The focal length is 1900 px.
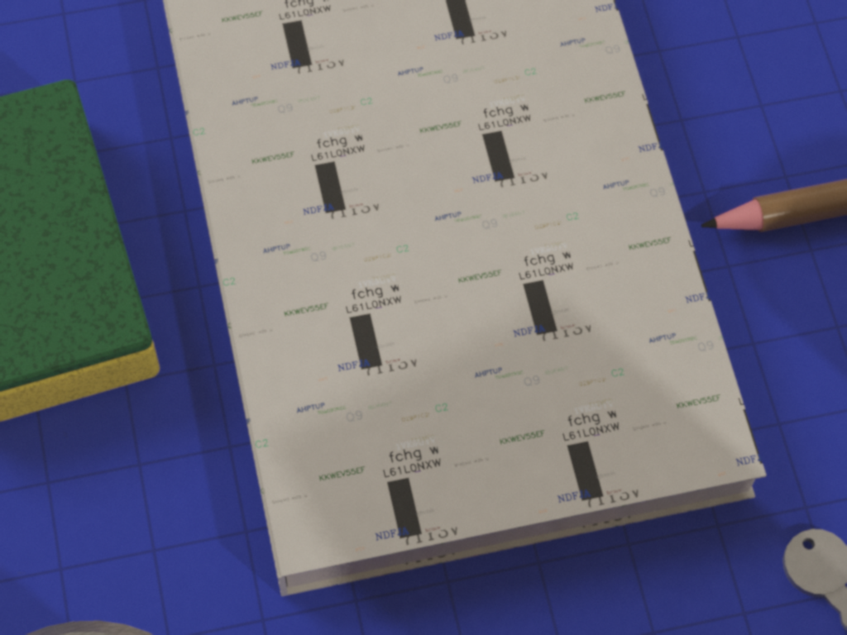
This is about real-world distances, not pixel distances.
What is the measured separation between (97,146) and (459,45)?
0.426 feet

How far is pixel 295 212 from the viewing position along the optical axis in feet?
2.05

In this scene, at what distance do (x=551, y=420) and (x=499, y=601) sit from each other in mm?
59

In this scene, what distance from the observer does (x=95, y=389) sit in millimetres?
613

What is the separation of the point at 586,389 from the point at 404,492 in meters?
0.07

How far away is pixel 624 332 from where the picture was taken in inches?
23.97

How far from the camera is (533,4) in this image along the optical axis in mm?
661

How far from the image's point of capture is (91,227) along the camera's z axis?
2.007 feet

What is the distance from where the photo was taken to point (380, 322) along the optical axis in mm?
609

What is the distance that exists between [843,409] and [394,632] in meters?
0.16

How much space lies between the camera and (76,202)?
0.62 metres

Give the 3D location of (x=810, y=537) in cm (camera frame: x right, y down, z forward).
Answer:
(12.2, 6.9, 59.8)

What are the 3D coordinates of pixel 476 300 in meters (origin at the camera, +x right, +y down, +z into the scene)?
(0.017, -0.005, 0.613)

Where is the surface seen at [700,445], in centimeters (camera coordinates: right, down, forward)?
(8.6, 4.0, 59.3)

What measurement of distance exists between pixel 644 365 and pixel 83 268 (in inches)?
7.12

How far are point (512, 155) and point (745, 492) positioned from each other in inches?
5.31

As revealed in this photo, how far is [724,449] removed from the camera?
0.59 meters

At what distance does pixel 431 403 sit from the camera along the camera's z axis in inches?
23.51
